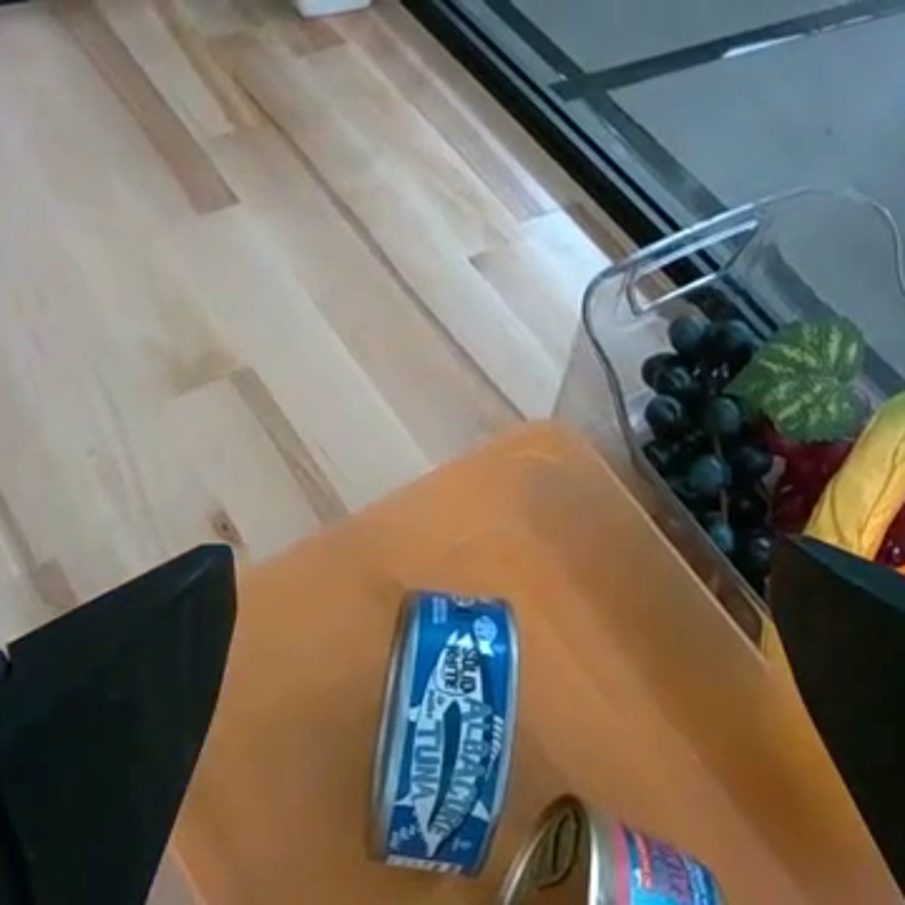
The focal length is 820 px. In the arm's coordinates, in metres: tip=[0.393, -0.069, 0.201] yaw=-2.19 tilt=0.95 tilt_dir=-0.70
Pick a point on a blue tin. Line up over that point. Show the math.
Blue tin: at (448, 730)
Where the gripper would land: (426, 785)
Error right in the picture ≈ 0.006 m
Error up in the picture ≈ 0.013 m
Picture right, in the arm's axes = (cos(yaw), sin(yaw)) = (cos(-2.19), sin(-2.19)) = (-0.580, -0.814)
Picture up, in the arm's axes = (-sin(yaw), cos(yaw)) = (0.814, -0.580)
Move = error right × picture right + error up × picture up = 0.006 × (-0.580, -0.814) + 0.013 × (0.814, -0.580) = (0.007, -0.012) m
Target = tip + move = (0.393, -0.069) + (0.007, -0.012) = (0.400, -0.081) m
Length of the move = √(0.007² + (-0.012)²) = 0.014 m
Lined up already (within 0.02 m)? 0.014 < 0.02, so yes
